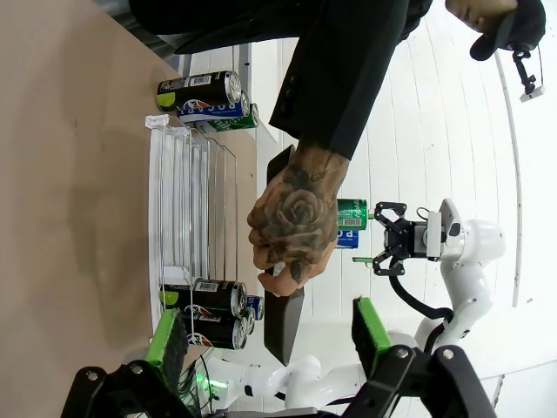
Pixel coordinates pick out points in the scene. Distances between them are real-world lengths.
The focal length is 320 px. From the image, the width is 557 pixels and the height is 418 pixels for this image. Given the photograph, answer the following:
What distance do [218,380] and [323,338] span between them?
1.274 m

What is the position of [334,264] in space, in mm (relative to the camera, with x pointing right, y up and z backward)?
(395, -354, -2111)

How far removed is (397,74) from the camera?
2.045m

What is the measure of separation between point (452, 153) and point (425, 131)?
253 millimetres

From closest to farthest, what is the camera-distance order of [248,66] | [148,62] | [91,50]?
[91,50], [148,62], [248,66]

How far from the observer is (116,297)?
1.273ft

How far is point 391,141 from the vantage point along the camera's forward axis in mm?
2068

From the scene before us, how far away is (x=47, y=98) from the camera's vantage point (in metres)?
0.260

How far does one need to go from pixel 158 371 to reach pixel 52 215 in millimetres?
279

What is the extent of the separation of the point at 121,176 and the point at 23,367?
0.284 meters

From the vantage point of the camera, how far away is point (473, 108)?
195.5 cm

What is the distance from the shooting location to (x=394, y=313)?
2001 mm

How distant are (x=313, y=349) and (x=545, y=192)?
2161 millimetres

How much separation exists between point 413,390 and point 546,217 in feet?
8.704

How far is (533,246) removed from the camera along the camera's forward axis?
180.9 centimetres

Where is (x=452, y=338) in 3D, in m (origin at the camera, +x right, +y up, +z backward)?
(0.402, -0.289, -0.606)

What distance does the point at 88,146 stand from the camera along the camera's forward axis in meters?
0.334

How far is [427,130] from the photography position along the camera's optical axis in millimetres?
2021

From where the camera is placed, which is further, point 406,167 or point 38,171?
point 406,167

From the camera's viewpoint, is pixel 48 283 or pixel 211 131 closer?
pixel 48 283

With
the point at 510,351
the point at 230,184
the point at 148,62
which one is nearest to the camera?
the point at 148,62

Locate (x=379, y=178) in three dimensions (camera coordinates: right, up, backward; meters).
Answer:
(0.702, 0.234, -2.085)

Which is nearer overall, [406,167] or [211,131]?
[211,131]
